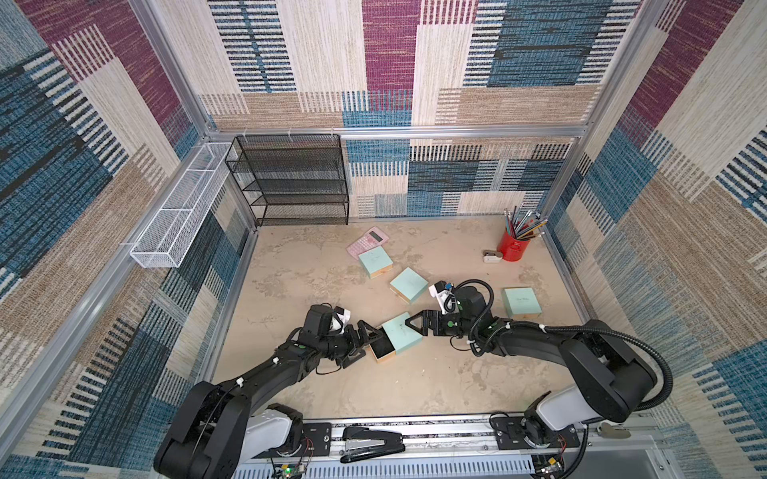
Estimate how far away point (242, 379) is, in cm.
48.2
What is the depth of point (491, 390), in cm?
82.4
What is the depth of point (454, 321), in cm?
77.7
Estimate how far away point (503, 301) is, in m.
0.990
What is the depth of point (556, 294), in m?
1.007
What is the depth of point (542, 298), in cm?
99.1
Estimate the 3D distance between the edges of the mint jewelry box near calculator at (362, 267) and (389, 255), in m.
0.102
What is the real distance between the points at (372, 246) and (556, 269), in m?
0.662
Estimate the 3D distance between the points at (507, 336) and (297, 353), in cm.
44.1
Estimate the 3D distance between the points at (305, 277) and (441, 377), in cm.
55.5
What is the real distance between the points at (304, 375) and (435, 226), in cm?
76.8
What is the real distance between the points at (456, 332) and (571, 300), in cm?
48.7
